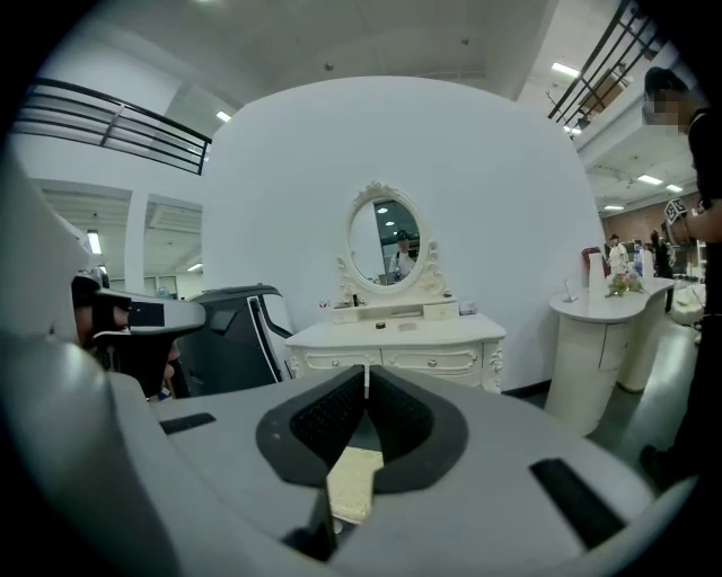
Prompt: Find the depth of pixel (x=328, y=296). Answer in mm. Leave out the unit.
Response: 1093

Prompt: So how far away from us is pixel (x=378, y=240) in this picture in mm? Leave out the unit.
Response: 1068

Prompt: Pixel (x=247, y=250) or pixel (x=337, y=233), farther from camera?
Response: pixel (x=247, y=250)

